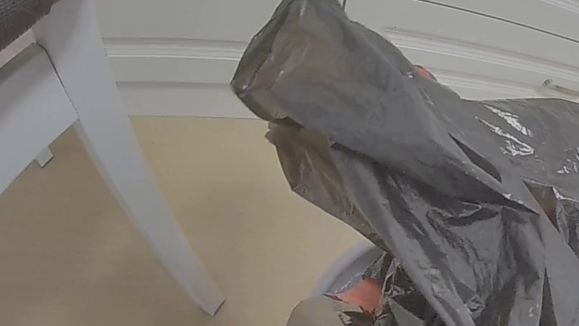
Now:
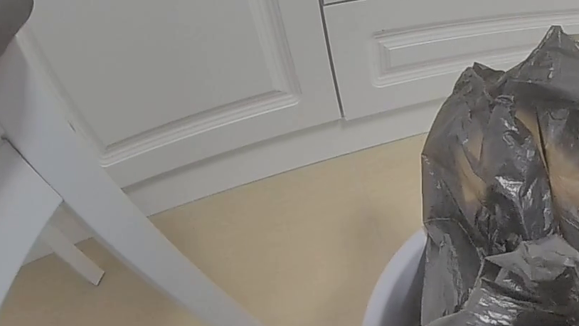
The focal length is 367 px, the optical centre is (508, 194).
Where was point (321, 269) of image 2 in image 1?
[262, 224]
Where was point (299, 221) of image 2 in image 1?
[256, 171]
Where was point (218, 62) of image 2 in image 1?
[234, 0]
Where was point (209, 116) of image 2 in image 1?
[206, 45]
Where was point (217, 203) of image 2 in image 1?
[182, 127]
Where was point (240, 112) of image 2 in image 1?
[236, 52]
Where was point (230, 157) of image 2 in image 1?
[211, 89]
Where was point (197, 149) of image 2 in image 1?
[182, 71]
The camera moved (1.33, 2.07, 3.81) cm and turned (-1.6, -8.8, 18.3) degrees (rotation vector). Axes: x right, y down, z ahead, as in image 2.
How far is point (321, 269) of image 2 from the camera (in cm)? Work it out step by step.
In image 1: (262, 224)
Lens distortion: too large to triangulate
Depth ≈ 45.9 cm
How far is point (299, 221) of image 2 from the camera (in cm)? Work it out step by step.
In image 1: (256, 171)
Lens distortion: too large to triangulate
Depth ≈ 49.5 cm
